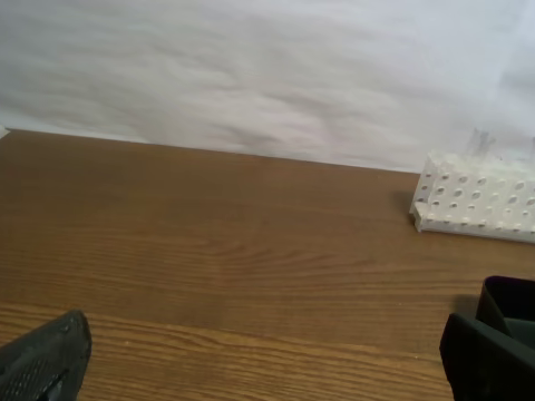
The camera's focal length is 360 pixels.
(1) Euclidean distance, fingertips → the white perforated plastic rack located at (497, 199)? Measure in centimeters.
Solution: Around 44.2cm
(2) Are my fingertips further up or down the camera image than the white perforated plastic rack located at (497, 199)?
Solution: Down
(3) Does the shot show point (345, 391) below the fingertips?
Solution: Yes
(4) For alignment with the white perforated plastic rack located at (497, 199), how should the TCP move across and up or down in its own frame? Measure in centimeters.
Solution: Right by 26.2cm; down by 11.8cm
